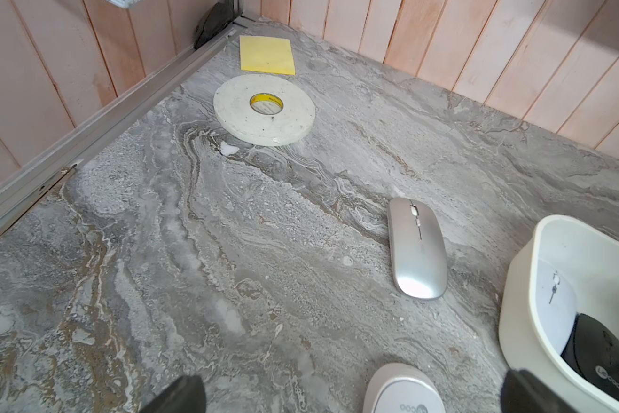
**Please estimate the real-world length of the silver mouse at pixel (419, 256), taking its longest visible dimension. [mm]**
Approximately 98 mm

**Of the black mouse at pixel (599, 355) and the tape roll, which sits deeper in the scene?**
The tape roll

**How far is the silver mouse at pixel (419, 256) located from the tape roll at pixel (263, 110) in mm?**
Approximately 255 mm

